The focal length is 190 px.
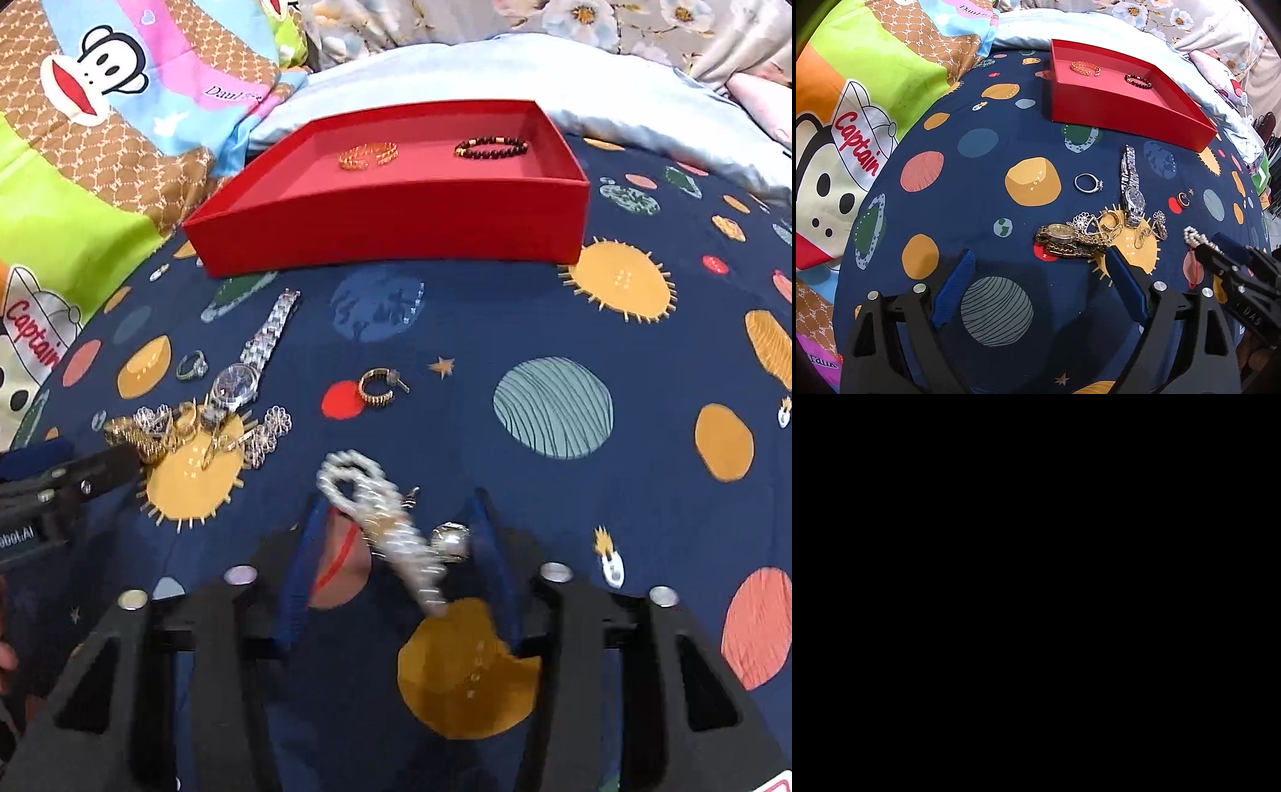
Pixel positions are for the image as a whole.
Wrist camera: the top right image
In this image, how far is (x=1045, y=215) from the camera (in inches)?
5.44

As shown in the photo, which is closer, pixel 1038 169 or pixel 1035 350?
pixel 1035 350

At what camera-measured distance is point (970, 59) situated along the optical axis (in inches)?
10.29

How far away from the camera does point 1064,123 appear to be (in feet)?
0.637

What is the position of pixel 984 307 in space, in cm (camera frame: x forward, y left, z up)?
(10.1, 3.5, -7.2)

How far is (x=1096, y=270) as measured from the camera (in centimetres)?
12.0

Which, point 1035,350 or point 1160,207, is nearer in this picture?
point 1035,350

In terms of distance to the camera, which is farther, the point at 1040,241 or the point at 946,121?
the point at 946,121

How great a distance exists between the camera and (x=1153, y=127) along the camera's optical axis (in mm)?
182

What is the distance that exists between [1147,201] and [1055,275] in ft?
0.356

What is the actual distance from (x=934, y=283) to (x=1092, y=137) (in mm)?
188

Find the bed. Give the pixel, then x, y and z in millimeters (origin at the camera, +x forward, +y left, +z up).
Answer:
[1008,151], at (166, 28, 41)

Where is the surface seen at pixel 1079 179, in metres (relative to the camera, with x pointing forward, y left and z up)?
(0.157, -0.036, 0.015)

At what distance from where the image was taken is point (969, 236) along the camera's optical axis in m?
0.125

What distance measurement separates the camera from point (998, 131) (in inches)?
7.08

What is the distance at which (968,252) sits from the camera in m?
0.101

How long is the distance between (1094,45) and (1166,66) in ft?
0.889

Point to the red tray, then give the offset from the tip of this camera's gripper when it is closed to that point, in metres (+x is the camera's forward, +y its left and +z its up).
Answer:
(1114,100), offset (0.030, -0.078, 0.133)

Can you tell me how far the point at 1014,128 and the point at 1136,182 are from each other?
13.3cm
